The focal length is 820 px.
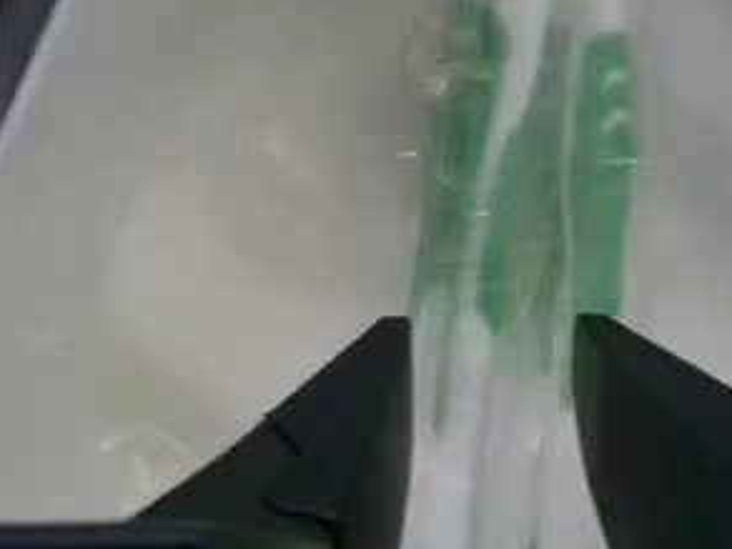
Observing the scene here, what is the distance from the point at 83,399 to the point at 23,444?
0.068 feet

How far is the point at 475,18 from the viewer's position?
5.29 inches

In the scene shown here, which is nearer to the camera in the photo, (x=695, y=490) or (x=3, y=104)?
(x=695, y=490)

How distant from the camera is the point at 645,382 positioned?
0.083 meters

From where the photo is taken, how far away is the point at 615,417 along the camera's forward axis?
0.290 feet

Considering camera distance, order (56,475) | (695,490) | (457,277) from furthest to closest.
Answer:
(56,475) > (457,277) > (695,490)

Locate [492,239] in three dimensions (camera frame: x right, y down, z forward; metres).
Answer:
(0.023, -0.006, 0.143)

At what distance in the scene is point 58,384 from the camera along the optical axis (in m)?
0.185

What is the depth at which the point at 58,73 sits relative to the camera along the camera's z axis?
0.511ft

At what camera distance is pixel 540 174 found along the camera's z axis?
0.139 m

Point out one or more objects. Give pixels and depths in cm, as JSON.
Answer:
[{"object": "green-and-white toothbrush", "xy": [507, 251], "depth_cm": 14.3}]

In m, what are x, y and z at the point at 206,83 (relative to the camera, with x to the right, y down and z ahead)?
(-0.029, -0.035, 0.151)

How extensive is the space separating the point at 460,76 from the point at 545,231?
0.102 feet

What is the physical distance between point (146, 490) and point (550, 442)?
0.305 feet

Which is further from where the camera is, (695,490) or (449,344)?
(449,344)

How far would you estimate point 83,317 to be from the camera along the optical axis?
175mm

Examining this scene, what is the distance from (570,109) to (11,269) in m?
0.118

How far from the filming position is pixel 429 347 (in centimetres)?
15.2
